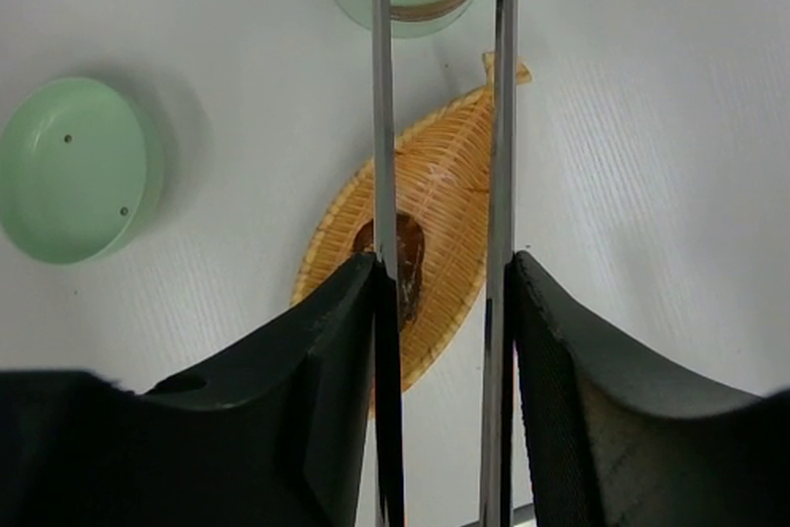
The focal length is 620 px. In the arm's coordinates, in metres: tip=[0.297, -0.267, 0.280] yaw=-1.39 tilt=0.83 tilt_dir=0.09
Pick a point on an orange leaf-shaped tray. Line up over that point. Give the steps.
Orange leaf-shaped tray: pixel (445, 151)
Going straight down, the gripper lands at: (408, 201)
Gap right in the picture ≈ 0.024 m
Gap up in the picture ≈ 0.032 m
Picture right, in the arm's axes = (cos(yaw), sin(yaw)) = (cos(-1.39), sin(-1.39)) = (0.180, -0.984)
Picture up, in the arm's axes = (-sin(yaw), cos(yaw)) = (0.984, 0.180)
Move = gap right · picture right + gap up · picture up = 0.024 · (0.180, -0.984) + 0.032 · (0.984, 0.180) = (0.036, -0.018) m
Target = tip + move = (0.297, -0.267) + (0.036, -0.018) = (0.333, -0.285) m
Length of the move = √(0.036² + (-0.018)²) = 0.040 m
Lined up already (within 0.02 m)? 0.040 ≥ 0.02, so no
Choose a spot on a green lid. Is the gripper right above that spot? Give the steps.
Green lid: pixel (75, 179)
Going straight down, the gripper lands at: (408, 201)
Gap right in the picture ≈ -0.213 m
Gap up in the picture ≈ 0.015 m
Picture right, in the arm's axes = (cos(yaw), sin(yaw)) = (cos(-1.39), sin(-1.39)) = (0.180, -0.984)
Picture up, in the arm's axes = (-sin(yaw), cos(yaw)) = (0.984, 0.180)
Move = gap right · picture right + gap up · picture up = -0.213 · (0.180, -0.984) + 0.015 · (0.984, 0.180) = (-0.024, 0.212) m
Target = tip + move = (0.297, -0.267) + (-0.024, 0.212) = (0.273, -0.055) m
Length of the move = √((-0.024)² + 0.212²) = 0.213 m
Lined up (within 0.02 m)? 0.213 ≥ 0.02, so no
